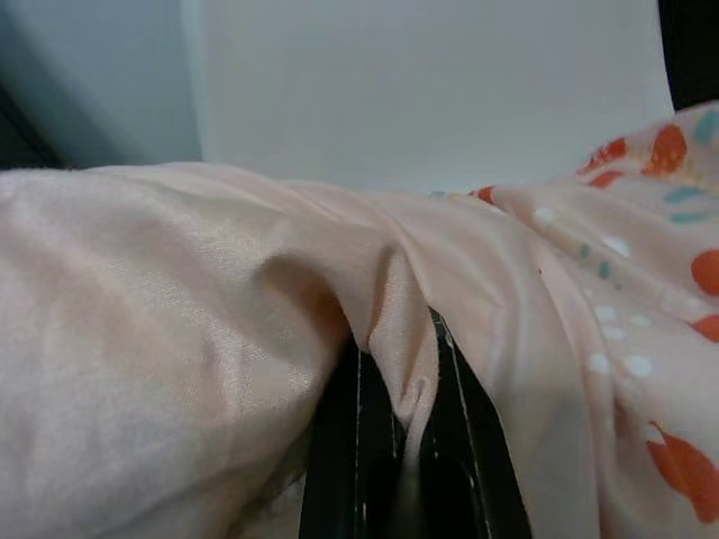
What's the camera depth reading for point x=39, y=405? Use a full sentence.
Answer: The camera sees point x=39, y=405 at a depth of 2.6 in.
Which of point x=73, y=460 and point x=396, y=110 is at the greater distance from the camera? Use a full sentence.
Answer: Of the pair point x=73, y=460 and point x=396, y=110, the one farther out is point x=396, y=110.
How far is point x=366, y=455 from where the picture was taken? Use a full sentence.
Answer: Point x=366, y=455 has a depth from the camera of 2.7 in.
